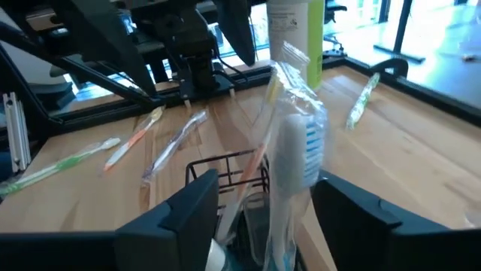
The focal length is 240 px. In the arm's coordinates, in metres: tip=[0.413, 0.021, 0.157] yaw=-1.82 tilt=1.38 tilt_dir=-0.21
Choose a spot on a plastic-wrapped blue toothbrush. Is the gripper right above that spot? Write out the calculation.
Plastic-wrapped blue toothbrush: at (296, 150)
Spot straight below the gripper: below the picture
Gap right in the picture ≈ 0.012 m
Gap up in the picture ≈ -0.006 m, ignoring height (the point only appears above the landing spot because of the viewpoint)
Picture right, in the arm's axes = (cos(yaw), sin(yaw)) = (cos(-1.82), sin(-1.82)) = (-0.247, -0.969)
Picture up, in the arm's axes = (-sin(yaw), cos(yaw)) = (0.969, -0.247)
Move = gap right × picture right + gap up × picture up = 0.012 × (-0.247, -0.969) + (-0.006) × (0.969, -0.247) = (-0.009, -0.010) m
Target = tip + move = (0.413, 0.021) + (-0.009, -0.010) = (0.404, 0.011) m
Length of the move = √((-0.009)² + (-0.010)²) = 0.013 m
Lined up (within 0.02 m)? 0.013 < 0.02, so yes
